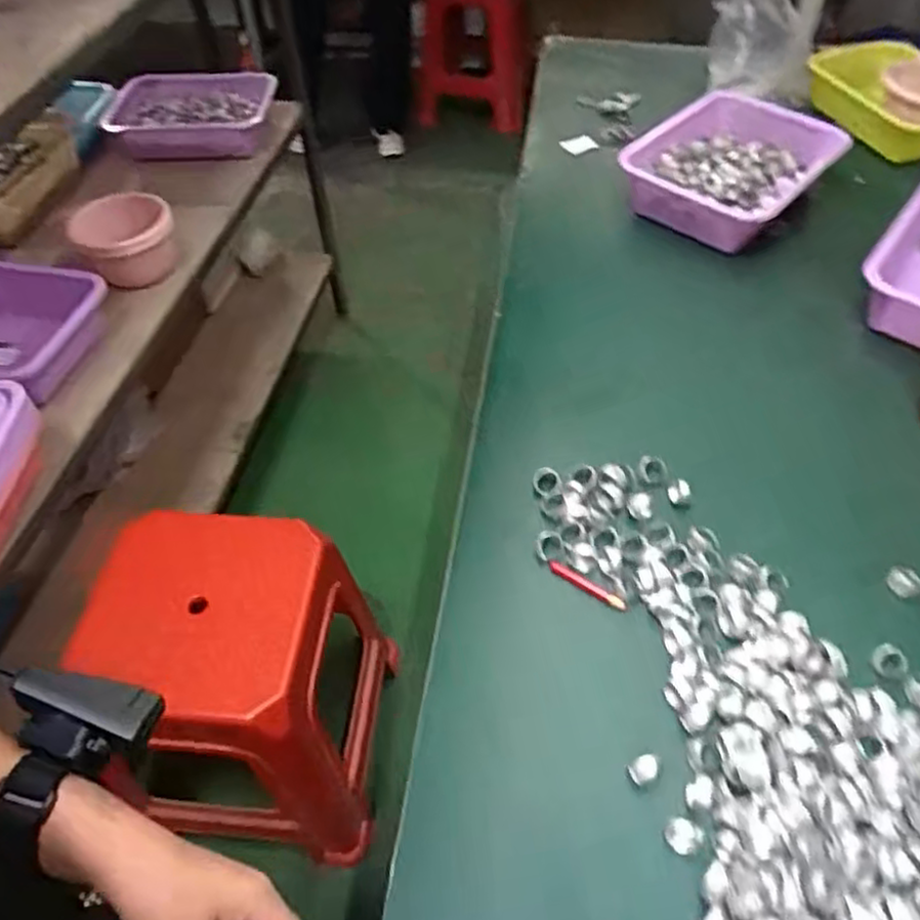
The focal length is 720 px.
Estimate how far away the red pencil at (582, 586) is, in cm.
65.8
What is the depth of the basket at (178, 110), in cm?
131.9
